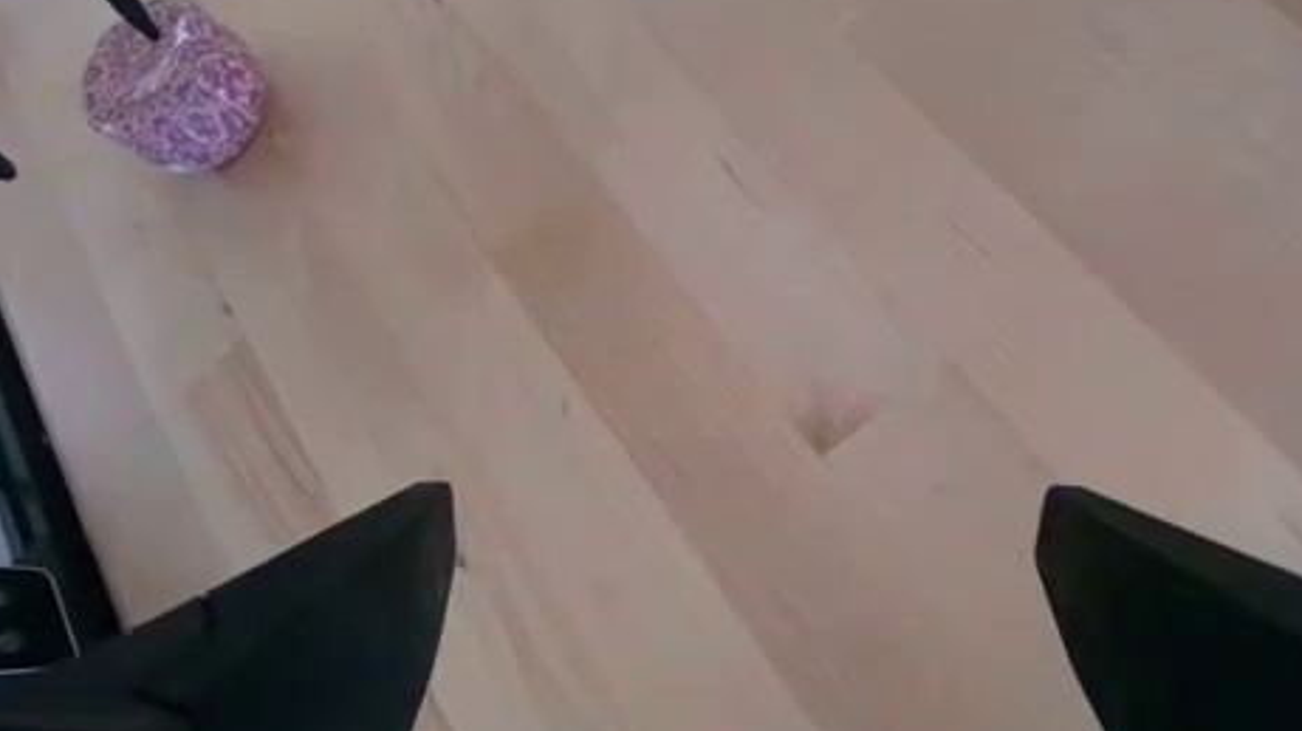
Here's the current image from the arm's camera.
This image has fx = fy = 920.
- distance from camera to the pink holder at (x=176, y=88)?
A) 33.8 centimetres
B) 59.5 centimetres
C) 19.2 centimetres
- A
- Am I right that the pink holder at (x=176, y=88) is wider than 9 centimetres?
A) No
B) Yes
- A
